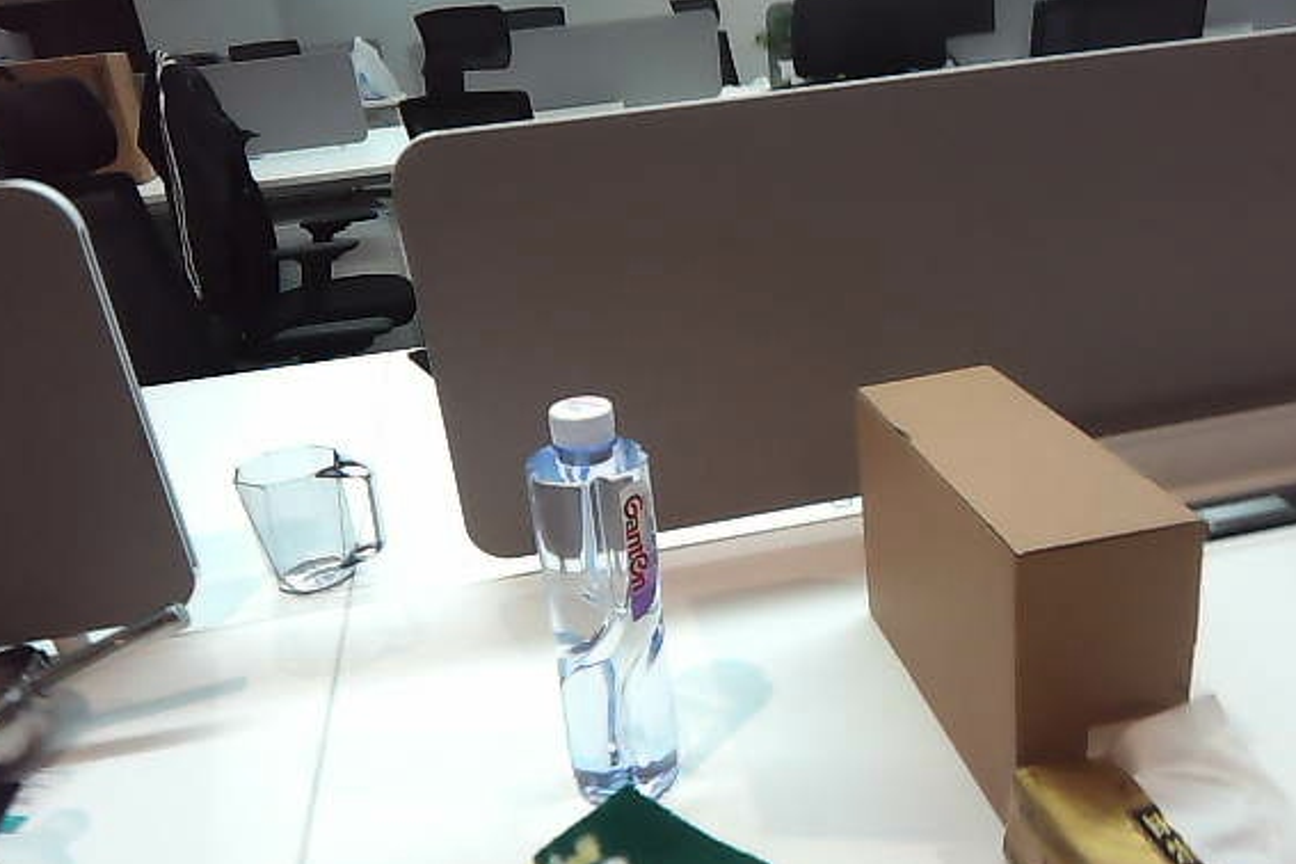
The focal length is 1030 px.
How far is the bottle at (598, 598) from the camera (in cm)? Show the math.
Real size ~ 5.9 cm
Opposite edges: (548, 604), (659, 591)
Size in the image = sqrt((659 - 548)**2 + (604 - 591)**2) = 112 px
Depth = focal length * real size / size in the image = 1030 * 5.9 / 112 = 54.3 cm
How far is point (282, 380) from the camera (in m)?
1.401
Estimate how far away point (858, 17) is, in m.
2.131
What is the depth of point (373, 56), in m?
5.084
